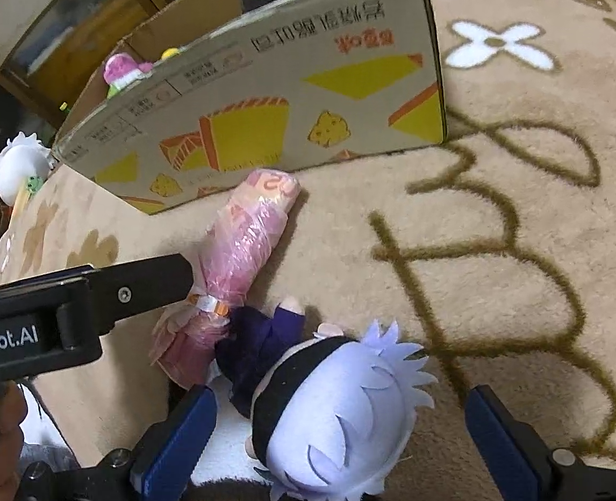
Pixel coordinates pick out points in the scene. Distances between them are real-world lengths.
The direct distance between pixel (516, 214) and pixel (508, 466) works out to 4.9 inches.
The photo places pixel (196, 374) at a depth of 6.7 inches.
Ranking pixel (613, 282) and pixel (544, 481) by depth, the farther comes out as pixel (613, 282).
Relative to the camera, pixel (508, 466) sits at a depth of 2.5 inches.
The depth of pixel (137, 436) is 7.4 inches.
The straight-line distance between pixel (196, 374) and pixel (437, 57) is 8.0 inches.
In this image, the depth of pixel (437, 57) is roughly 4.9 inches.
